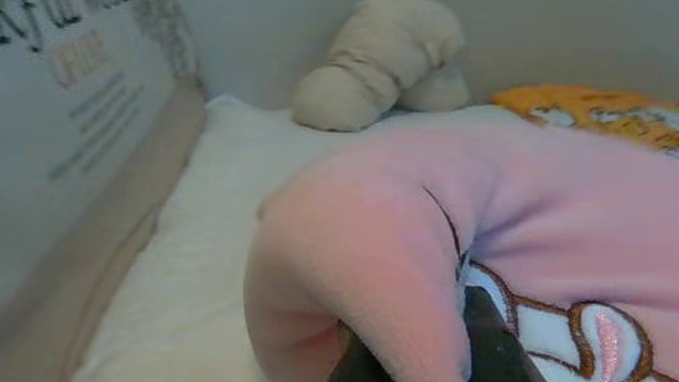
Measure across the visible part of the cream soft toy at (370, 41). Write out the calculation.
Real span ≈ 24.1 cm
Edges: (362, 0), (386, 113)
Span in the image = sqrt((386 - 362)^2 + (113 - 0)^2) = 116 px
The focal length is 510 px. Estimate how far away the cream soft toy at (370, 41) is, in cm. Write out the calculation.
Distance from the camera = focal length * real span / span in the image = 510 * 24.1 / 116 = 106.0 cm
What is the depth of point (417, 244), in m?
0.077
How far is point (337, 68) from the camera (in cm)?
106.5
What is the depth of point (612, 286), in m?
0.115
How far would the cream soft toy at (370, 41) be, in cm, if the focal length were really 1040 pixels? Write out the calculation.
Distance from the camera = focal length * real span / span in the image = 1040 * 24.1 / 116 = 216.1 cm
